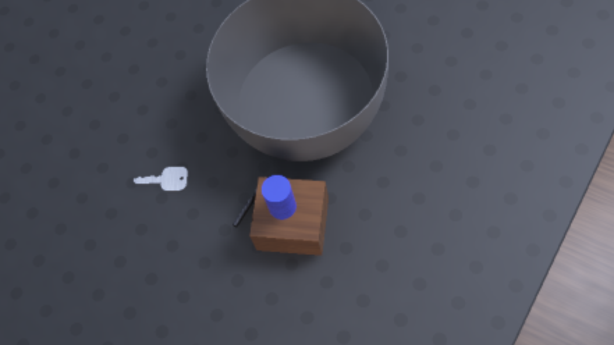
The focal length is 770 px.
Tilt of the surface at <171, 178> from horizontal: 0 degrees
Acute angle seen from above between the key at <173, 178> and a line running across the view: 1 degree
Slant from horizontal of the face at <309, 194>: 0 degrees
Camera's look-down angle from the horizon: 64 degrees
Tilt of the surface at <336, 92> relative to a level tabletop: 0 degrees
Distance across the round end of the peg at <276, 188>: 1 inch
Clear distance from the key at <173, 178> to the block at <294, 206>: 3 inches
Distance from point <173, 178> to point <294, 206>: 6 inches
